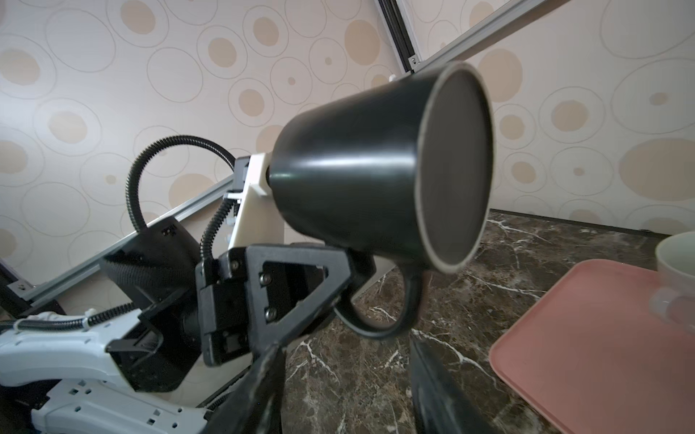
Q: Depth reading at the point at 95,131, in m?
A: 0.498
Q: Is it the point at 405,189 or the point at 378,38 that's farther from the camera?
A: point at 378,38
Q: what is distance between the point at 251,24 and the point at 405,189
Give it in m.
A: 0.681
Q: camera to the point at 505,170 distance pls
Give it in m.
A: 0.640
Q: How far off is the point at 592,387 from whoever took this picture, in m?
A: 0.296
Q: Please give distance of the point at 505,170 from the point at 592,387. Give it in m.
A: 0.475
